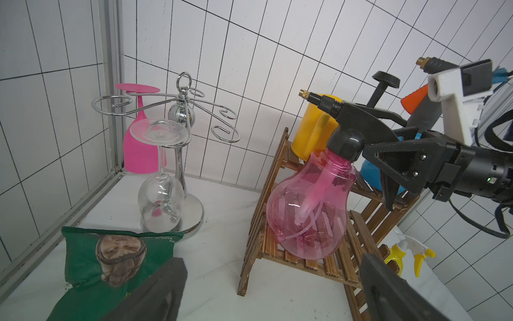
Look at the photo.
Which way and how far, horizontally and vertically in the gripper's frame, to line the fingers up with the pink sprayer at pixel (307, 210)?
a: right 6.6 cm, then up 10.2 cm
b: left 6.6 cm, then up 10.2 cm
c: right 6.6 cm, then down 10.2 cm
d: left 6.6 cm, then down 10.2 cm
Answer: c
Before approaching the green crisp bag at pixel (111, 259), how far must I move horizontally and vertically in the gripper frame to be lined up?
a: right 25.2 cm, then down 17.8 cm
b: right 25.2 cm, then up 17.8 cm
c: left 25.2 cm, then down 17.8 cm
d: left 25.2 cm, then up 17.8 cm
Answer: c
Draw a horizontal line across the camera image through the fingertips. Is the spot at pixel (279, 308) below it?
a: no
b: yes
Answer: b
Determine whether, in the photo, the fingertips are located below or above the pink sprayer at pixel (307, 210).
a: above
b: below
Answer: b
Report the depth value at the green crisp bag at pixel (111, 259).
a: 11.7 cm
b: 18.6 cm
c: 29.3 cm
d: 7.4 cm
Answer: c
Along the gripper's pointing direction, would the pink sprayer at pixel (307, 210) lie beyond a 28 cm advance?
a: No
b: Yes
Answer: a
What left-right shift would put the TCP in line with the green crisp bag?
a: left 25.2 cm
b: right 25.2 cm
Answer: a
